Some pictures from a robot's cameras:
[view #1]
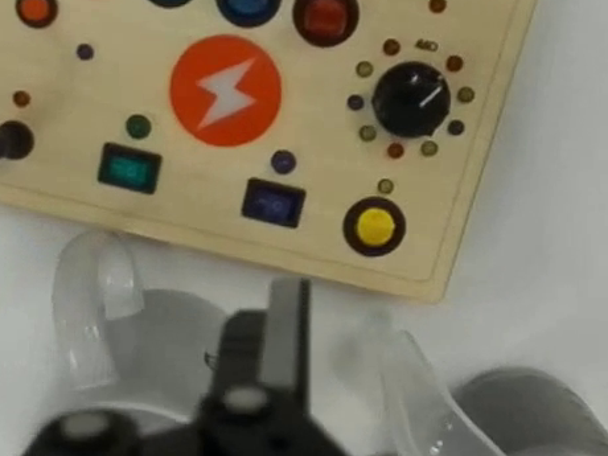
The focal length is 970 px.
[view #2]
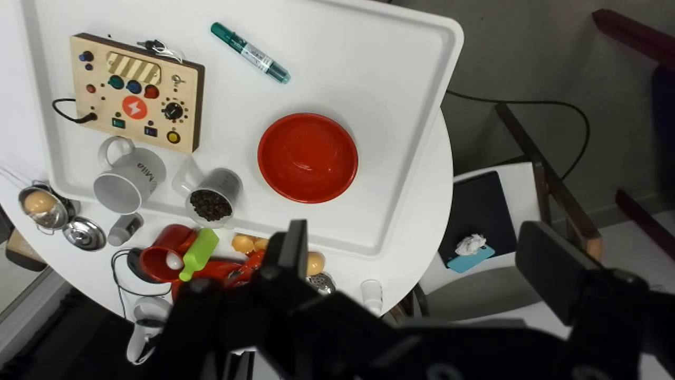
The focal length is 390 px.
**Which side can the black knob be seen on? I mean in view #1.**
right

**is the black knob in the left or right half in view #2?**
left

